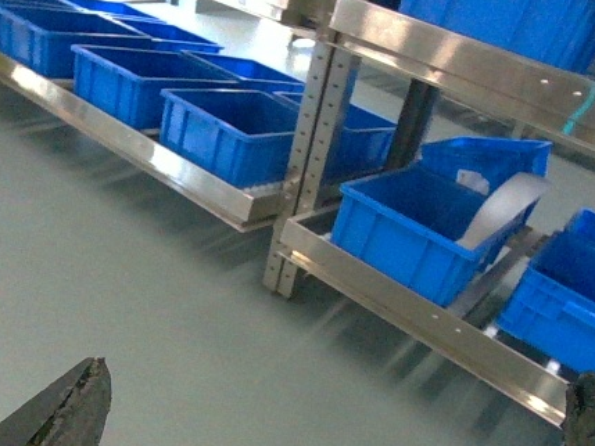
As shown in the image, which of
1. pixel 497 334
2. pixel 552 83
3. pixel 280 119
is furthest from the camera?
pixel 280 119

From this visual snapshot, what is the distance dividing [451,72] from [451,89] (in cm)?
3.0

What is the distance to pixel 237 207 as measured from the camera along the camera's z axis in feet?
4.90

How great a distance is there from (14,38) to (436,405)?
74.34 inches

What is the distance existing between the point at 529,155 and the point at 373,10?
83.9cm

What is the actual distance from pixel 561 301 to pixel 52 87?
1.70m

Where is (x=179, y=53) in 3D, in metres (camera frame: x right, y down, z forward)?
(-0.455, -0.657, 2.169)

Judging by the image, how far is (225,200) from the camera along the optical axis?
1518 millimetres

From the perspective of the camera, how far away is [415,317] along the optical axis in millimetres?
1258

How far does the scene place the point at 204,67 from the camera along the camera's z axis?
213.6 cm

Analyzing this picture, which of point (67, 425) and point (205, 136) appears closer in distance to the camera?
point (67, 425)

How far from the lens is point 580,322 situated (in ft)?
3.80

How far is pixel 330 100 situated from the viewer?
1.39 metres

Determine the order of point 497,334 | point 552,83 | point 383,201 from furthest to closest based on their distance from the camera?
point 383,201 → point 497,334 → point 552,83

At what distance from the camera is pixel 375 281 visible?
51.17 inches

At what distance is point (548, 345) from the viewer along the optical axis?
3.960ft

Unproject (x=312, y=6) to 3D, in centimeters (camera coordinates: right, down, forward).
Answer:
(3.4, -48.9, 127.6)

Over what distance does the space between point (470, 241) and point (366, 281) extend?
423 millimetres

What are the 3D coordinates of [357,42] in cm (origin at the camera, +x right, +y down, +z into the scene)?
(12.2, -37.1, 115.8)

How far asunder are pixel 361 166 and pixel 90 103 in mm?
944

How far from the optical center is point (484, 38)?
1049mm

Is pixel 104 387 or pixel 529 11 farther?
pixel 529 11

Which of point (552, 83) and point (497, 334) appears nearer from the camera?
point (552, 83)
